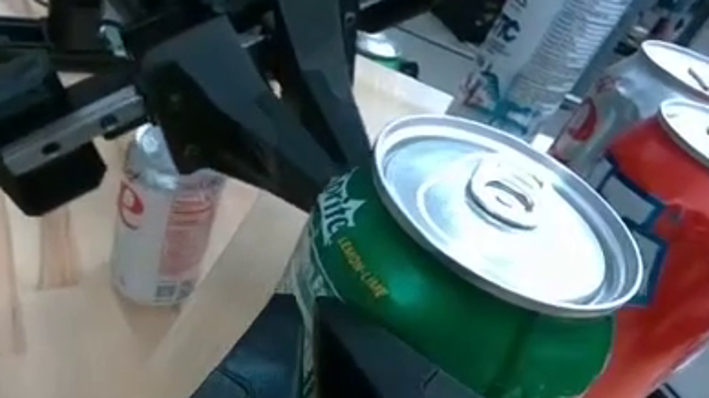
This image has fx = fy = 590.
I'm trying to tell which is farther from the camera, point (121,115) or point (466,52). point (466,52)
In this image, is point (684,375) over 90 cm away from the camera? Yes.
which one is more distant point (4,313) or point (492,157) point (4,313)
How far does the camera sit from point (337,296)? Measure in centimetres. 10.5
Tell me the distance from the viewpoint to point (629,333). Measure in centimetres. 20.0
